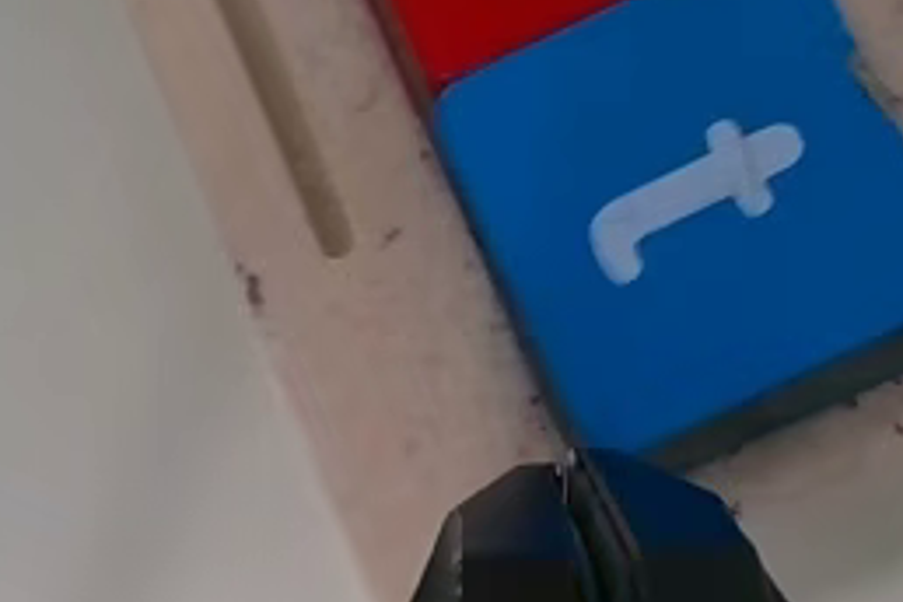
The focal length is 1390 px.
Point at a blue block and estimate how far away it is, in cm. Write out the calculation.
Pixel: (708, 225)
Endpoints: (611, 12), (798, 411)
Size in the image = sqrt((798 - 611)**2 + (411 - 12)**2) = 441 px
Physical size ~ 3.3 cm
Depth = focal length * physical size / size in the image = 1390 * 3.3 / 441 = 10.4 cm
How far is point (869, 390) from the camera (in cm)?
10.5
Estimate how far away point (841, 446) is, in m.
0.106
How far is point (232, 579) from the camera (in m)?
0.124
